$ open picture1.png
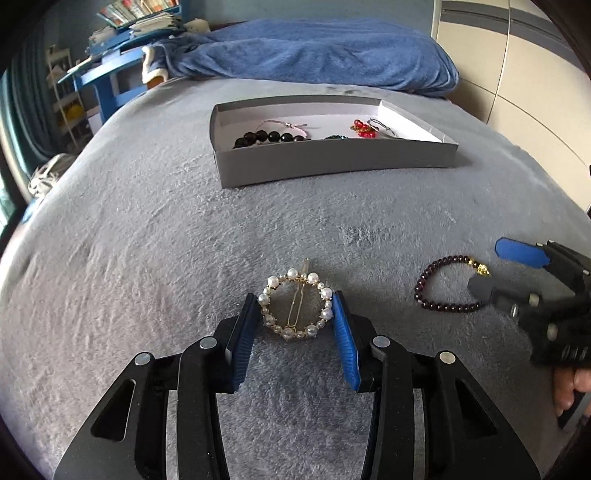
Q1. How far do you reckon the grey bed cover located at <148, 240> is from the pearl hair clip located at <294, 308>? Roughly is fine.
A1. 5 inches

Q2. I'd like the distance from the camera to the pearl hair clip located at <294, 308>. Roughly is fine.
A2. 5 inches

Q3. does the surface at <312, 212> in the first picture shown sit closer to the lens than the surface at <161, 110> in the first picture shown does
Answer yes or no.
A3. Yes

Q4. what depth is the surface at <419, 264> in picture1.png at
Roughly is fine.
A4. 5 inches

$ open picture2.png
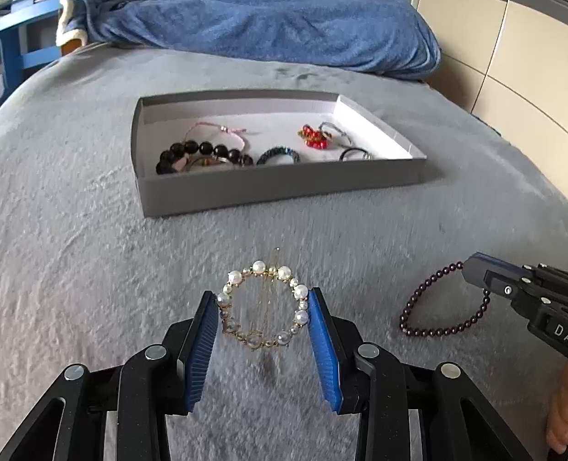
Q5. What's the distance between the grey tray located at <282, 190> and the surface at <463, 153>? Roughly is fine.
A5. 17 inches

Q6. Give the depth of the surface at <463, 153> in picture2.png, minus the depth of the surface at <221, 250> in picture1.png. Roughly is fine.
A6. 12 inches

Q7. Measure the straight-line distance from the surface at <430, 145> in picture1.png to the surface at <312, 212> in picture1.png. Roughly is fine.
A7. 7 inches

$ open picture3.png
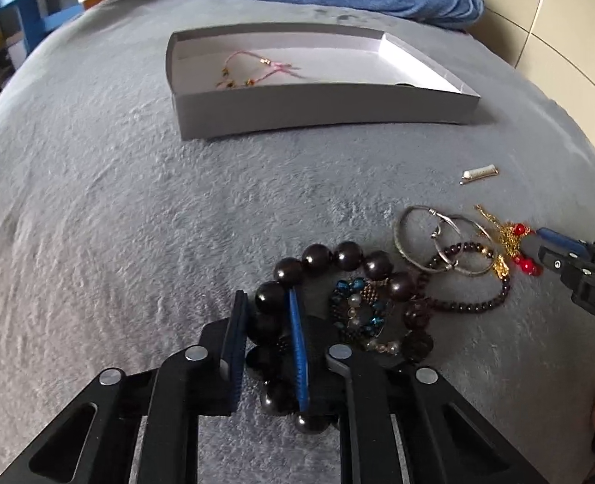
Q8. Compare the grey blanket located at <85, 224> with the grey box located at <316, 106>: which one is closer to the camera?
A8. The grey blanket

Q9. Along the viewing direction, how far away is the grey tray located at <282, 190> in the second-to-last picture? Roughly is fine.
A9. 9 inches

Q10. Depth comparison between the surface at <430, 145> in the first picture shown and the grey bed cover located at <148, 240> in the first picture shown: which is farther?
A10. The surface at <430, 145> in the first picture shown

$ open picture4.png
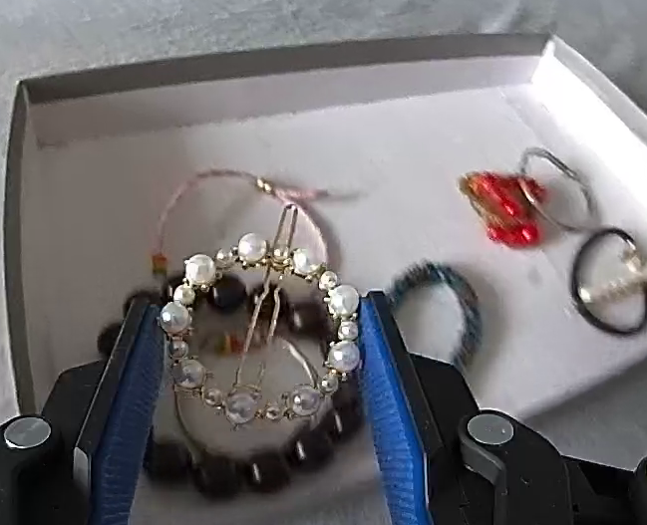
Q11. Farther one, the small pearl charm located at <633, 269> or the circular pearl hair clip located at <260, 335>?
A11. The small pearl charm

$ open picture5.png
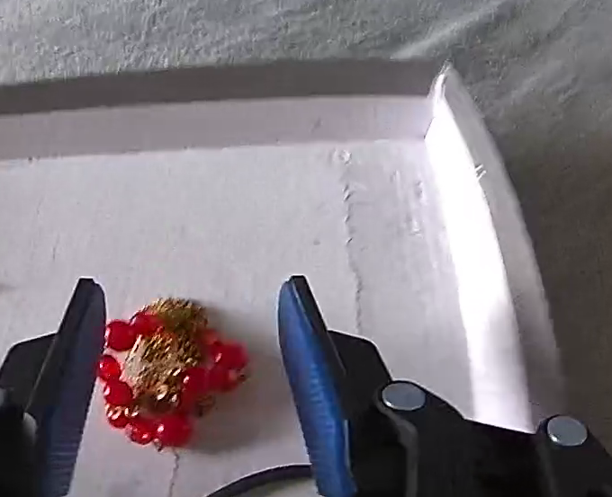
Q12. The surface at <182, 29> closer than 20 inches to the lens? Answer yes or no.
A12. Yes

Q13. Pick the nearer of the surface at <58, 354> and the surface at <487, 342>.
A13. The surface at <58, 354>

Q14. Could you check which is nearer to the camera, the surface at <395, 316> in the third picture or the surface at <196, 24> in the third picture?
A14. The surface at <395, 316> in the third picture

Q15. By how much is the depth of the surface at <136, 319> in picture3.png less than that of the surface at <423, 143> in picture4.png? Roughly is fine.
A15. 7 inches

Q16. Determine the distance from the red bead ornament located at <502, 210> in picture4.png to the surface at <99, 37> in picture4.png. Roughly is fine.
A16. 9 inches

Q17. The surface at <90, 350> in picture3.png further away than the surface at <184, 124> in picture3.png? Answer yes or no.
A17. No

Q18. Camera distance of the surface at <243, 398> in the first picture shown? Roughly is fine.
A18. 3 inches

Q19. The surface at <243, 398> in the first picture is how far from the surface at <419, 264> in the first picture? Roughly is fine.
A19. 5 inches

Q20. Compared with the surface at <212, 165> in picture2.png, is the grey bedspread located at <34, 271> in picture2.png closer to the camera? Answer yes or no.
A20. Yes

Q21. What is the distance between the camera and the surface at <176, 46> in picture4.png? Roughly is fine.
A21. 13 inches

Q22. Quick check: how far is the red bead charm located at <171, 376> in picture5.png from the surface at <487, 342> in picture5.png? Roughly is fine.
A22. 3 inches

